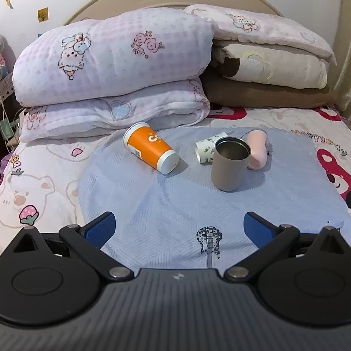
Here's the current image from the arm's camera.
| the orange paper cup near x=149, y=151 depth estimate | 46 cm. |
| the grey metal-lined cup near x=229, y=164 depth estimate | 38 cm. |
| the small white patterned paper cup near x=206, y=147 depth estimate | 48 cm. |
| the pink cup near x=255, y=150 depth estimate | 46 cm. |
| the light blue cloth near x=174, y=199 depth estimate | 44 cm. |
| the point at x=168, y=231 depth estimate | 39 cm. |
